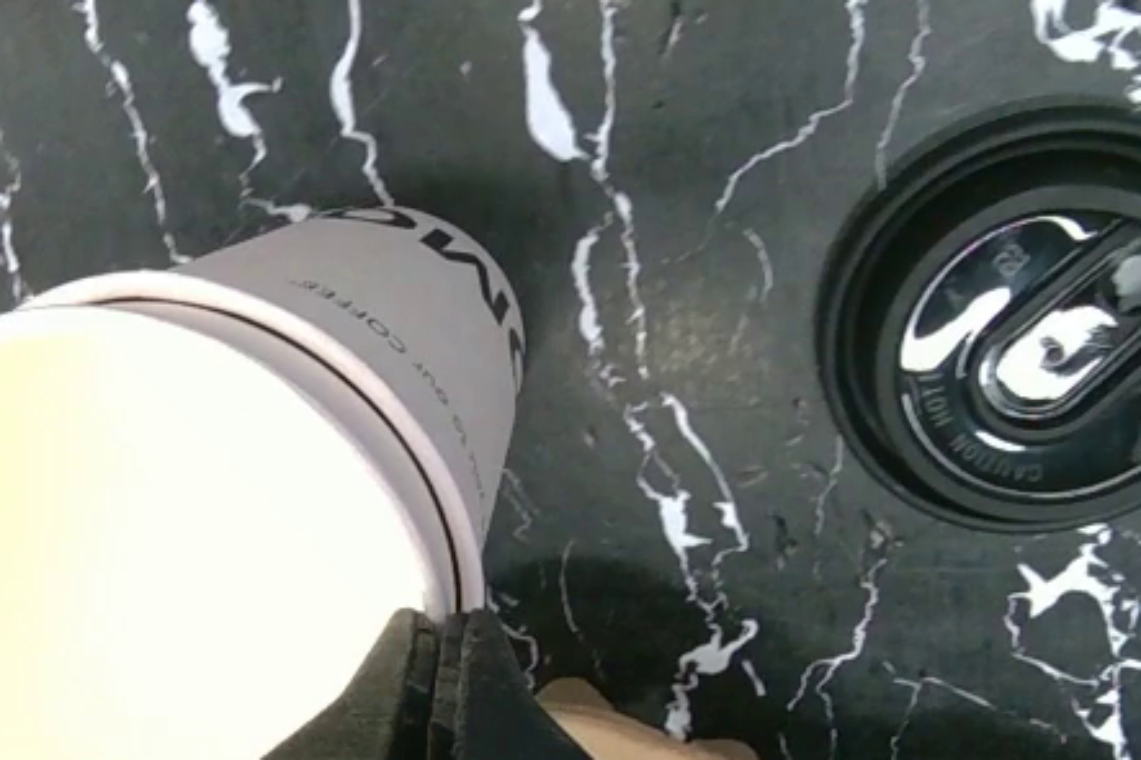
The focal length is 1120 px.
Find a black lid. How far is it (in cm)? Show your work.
Pixel: (1054, 284)
Edges: (982, 125), (1123, 512)
Span in pixels = sqrt((1123 - 982)^2 + (512 - 125)^2) = 412 px
Physical span ≈ 8.4 cm
Distance = focal length * physical span / span in pixels = 1120 * 8.4 / 412 = 22.8 cm
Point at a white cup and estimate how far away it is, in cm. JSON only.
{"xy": [173, 465], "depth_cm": 15.7}
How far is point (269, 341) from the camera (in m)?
0.138
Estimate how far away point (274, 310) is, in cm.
14.0
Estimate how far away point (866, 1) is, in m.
0.213
